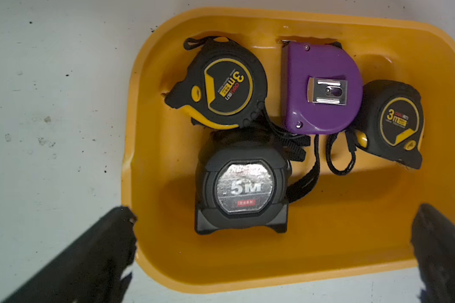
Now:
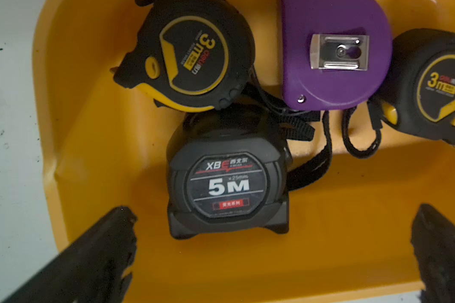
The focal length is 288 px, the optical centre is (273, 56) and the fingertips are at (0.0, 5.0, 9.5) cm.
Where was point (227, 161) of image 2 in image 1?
[247, 166]
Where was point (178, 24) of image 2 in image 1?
[218, 63]
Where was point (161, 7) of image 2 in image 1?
[206, 51]
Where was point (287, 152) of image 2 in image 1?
[289, 163]
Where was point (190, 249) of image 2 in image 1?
[208, 244]
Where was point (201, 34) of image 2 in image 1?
[234, 71]
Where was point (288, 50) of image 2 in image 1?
[291, 88]
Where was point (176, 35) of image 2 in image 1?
[216, 71]
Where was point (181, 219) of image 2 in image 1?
[206, 214]
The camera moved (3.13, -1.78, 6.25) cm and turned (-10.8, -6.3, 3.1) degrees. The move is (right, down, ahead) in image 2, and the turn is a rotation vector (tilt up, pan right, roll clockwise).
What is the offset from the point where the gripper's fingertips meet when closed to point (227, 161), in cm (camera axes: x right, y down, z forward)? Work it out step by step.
Same point in image 1: (247, 166)
Lens distortion: small
Corrected for the turn = (247, 166) rotated by (10.8, 6.3, -3.1) degrees = (284, 107)
Shift in x = 284 - 227 = 57 px
Pixels from centre = 284 - 273 = 11 px
Depth = (focal length * move right - pixels from centre * move ahead) / shift = (288 * 3.13 - 11 * 6.25) / 57 = (901.44 - 68.75) / 57 = 832.69 / 57 = 14.6 cm
Right of the camera ≈ -2.3 cm
Down from the camera ≈ 5.0 cm
Offset = (right, down, depth) - fingertips = (-2.3, 5.0, 14.6) - (0.0, 5.0, 9.5) = (-2.3, 0.0, 5.1) cm
Would the fingertips close on that exact spot? no
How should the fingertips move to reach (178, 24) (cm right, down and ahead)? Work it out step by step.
Same point in image 1: (218, 63)
Lens distortion: small
Corrected for the turn = (218, 63) rotated by (10.8, 6.3, -3.1) degrees = (249, 11)
Shift in x = 249 - 178 = 71 px
Pixels from centre = 249 - 273 = -24 px
Depth = (focal length * move right - pixels from centre * move ahead) / shift = (288 * 3.13 - (-24) * 6.25) / 71 = (901.44 - (-150)) / 71 = 1051.44 / 71 = 14.8 cm
Right of the camera = (x - centre x) * depth / focal length = (178 - 273) * 14.8 / 288 = -4.9 cm
Down from the camera = (y - centre y) * depth / focal length = (24 - 56) * 14.8 / 288 = -1.6 cm
Offset = (right, down, depth) - fingertips = (-4.9, -1.6, 14.8) - (0.0, 5.0, 9.5) = (-4.9, -6.6, 5.3) cm
Would the fingertips close on that exact spot? no
